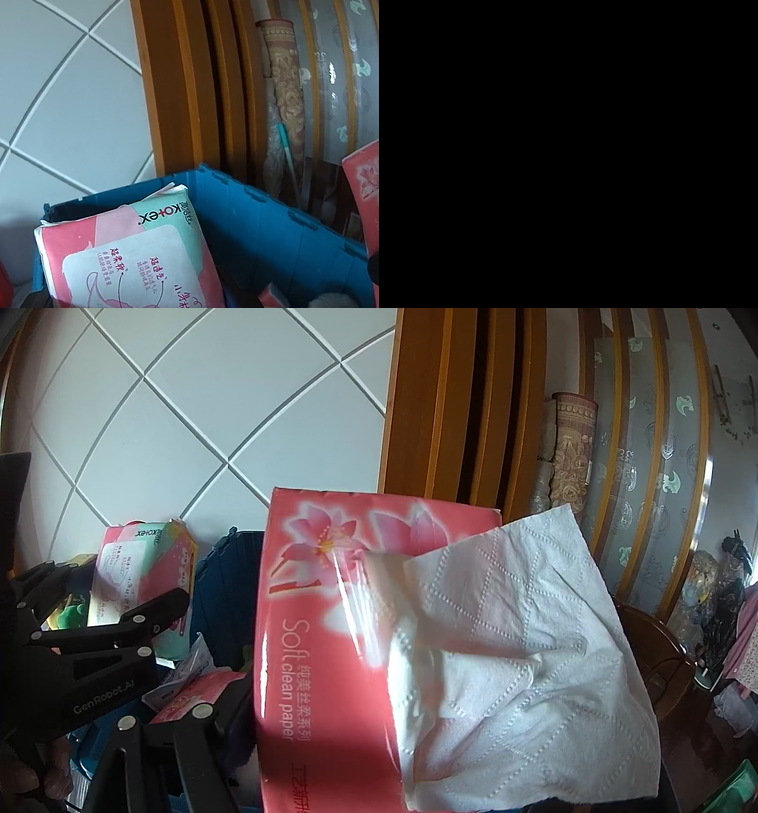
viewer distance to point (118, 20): 70.4 cm
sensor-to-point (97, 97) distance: 70.1 cm
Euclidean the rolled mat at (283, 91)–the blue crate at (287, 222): 84.7 cm
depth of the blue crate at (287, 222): 37.0 cm
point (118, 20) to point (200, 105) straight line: 39.1 cm
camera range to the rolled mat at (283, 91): 106.0 cm
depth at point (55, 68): 60.9 cm
